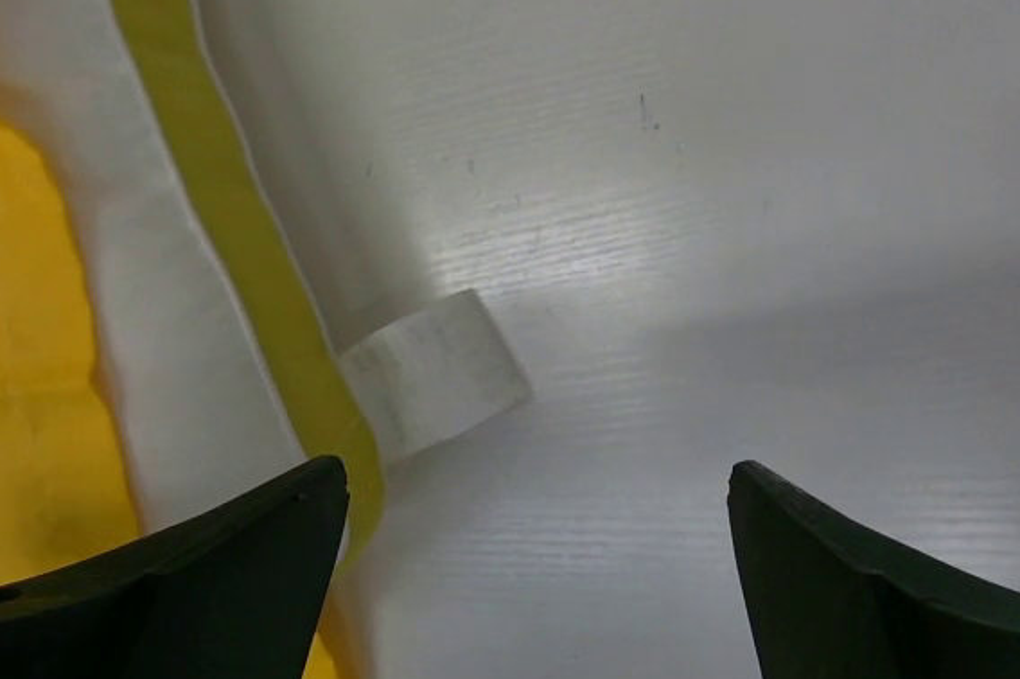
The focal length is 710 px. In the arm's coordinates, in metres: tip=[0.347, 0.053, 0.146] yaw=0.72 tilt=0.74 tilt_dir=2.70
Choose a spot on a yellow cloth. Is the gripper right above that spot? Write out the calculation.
Yellow cloth: at (52, 503)
Where the gripper would land: (665, 368)
Gap right in the image ≈ -0.193 m
Gap up in the image ≈ -0.043 m
Image right, in the arm's axes = (cos(yaw), sin(yaw)) = (cos(0.72), sin(0.72)) = (0.752, 0.659)
Image up, in the arm's axes = (-sin(yaw), cos(yaw)) = (-0.659, 0.752)
Move = gap right * image right + gap up * image up = -0.193 * (0.752, 0.659) + (-0.043) * (-0.659, 0.752) = (-0.117, -0.160) m
Target = tip + move = (0.347, 0.053) + (-0.117, -0.160) = (0.230, -0.107) m
Length of the move = sqrt((-0.117)^2 + (-0.160)^2) = 0.198 m
Lined up (within 0.02 m)? 0.198 >= 0.02, so no
